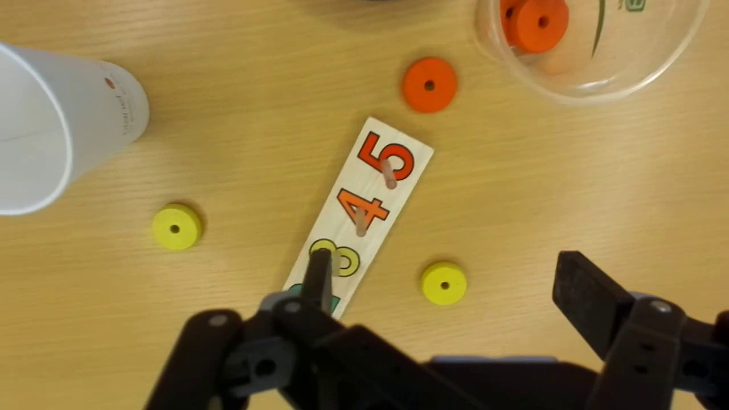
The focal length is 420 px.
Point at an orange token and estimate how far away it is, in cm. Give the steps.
Pixel: (430, 99)
Edge pixels: (401, 85), (457, 85)
Span in the image = 457 − 401 = 56 px
Real span ≈ 3.9 cm
Distance = focal length × real span ÷ span in the image = 420 × 3.9 ÷ 56 = 29.2 cm
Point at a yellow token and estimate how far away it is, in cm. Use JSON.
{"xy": [444, 283], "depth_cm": 34.4}
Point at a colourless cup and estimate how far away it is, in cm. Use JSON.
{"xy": [632, 51], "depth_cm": 28.8}
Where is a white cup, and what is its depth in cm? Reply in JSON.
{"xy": [108, 120], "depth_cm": 24.2}
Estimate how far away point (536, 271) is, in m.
0.346
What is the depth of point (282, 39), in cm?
28.6
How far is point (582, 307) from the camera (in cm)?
14.0
